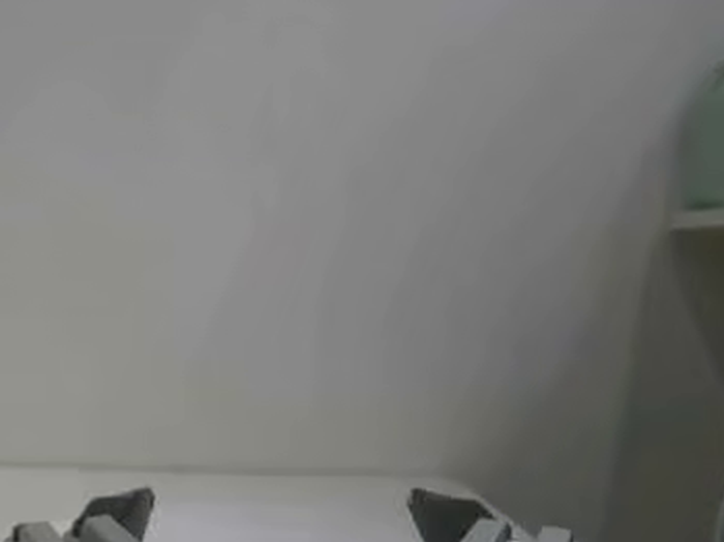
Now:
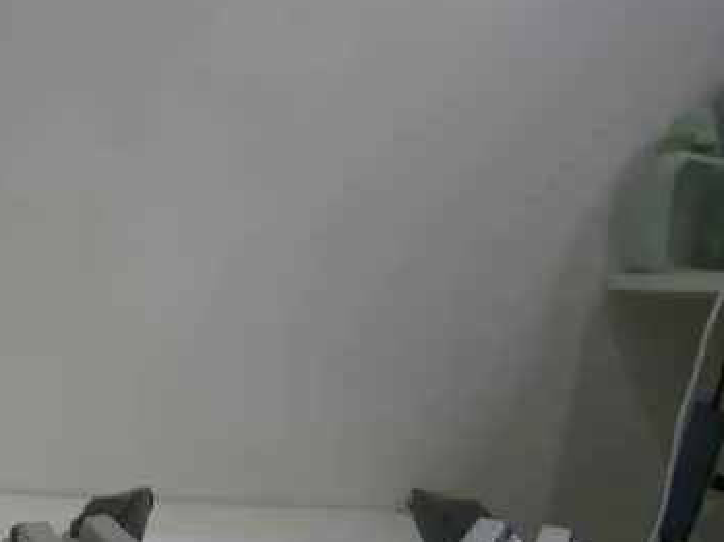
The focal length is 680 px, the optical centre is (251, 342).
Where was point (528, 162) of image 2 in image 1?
[577, 95]
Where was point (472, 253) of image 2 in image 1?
[518, 197]
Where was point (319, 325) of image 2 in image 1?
[355, 282]
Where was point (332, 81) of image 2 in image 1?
[358, 20]
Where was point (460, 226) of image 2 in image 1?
[503, 169]
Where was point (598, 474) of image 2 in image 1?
[666, 431]
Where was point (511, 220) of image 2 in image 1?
[560, 159]
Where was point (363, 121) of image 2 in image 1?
[393, 60]
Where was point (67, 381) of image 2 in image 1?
[96, 350]
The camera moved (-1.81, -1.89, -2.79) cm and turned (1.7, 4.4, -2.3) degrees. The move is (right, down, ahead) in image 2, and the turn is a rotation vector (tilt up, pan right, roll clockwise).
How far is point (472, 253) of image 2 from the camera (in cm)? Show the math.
Same point in image 1: (518, 197)
Lens distortion: small
Without the rotation = (518, 197) rotated by (-1.7, -4.4, 2.3) degrees = (463, 231)
Disparity in y = 231 - 253 = -22 px
Pixels from centre = 231 - 342 = -111 px
Depth = (focal length * move down - pixels from centre * move ahead) / disparity = (680 * (-1.89) - (-111) * (-2.79)) / (-22) = (-1285.2 - 309.69) / (-22) = -1594.89 / (-22) = 72.5 cm
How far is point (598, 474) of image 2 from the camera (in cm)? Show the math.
Same point in image 1: (666, 431)
Lens distortion: small
Without the rotation = (666, 431) rotated by (-1.7, -4.4, 2.3) degrees = (595, 462)
Disparity in y = 462 - 474 = -12 px
Pixels from centre = 462 - 342 = 120 px
Depth = (focal length * move down - pixels from centre * move ahead) / disparity = (680 * (-1.89) - 120 * (-2.79)) / (-12) = (-1285.2 - (-334.8)) / (-12) = -950.4 / (-12) = 79.2 cm
